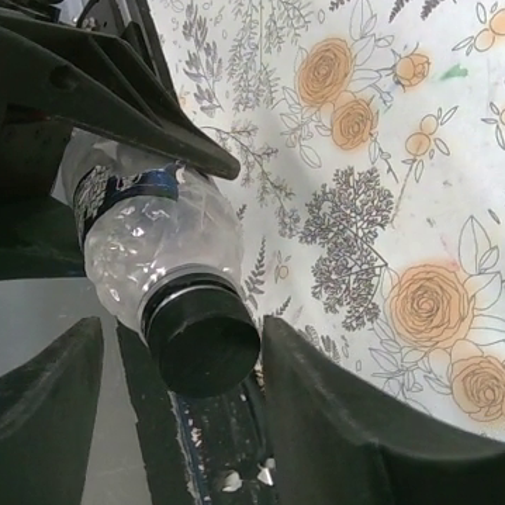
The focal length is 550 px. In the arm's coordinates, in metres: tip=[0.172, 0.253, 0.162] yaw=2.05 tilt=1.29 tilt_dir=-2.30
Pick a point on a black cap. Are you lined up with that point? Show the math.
Black cap: at (201, 334)
Going straight down, the gripper lands at: (182, 327)
Offset right in the picture ≈ 0.007 m
Offset up in the picture ≈ -0.002 m
Picture right, in the arm's axes = (cos(yaw), sin(yaw)) = (cos(2.05), sin(2.05)) = (-0.461, 0.887)
Picture up, in the arm's axes = (-sin(yaw), cos(yaw)) = (-0.887, -0.461)
Move = offset right · picture right + offset up · picture up = 0.007 · (-0.461, 0.887) + (-0.002) · (-0.887, -0.461) = (-0.001, 0.007) m
Target = tip + move = (0.172, 0.253) + (-0.001, 0.007) = (0.171, 0.260) m
Distance to move = √((-0.001)² + 0.007²) = 0.007 m
Lined up (within 0.02 m)? 0.007 < 0.02, so yes
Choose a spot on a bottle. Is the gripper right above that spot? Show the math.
Bottle: at (156, 225)
Going straight down, the gripper lands at: (182, 327)
Offset right in the picture ≈ -0.014 m
Offset up in the picture ≈ 0.032 m
Picture right, in the arm's axes = (cos(yaw), sin(yaw)) = (cos(2.05), sin(2.05)) = (-0.461, 0.887)
Picture up, in the arm's axes = (-sin(yaw), cos(yaw)) = (-0.887, -0.461)
Move = offset right · picture right + offset up · picture up = -0.014 · (-0.461, 0.887) + 0.032 · (-0.887, -0.461) = (-0.022, -0.027) m
Target = tip + move = (0.172, 0.253) + (-0.022, -0.027) = (0.150, 0.226) m
Distance to move = √((-0.022)² + (-0.027)²) = 0.035 m
Lined up (within 0.02 m)? 0.035 ≥ 0.02, so no
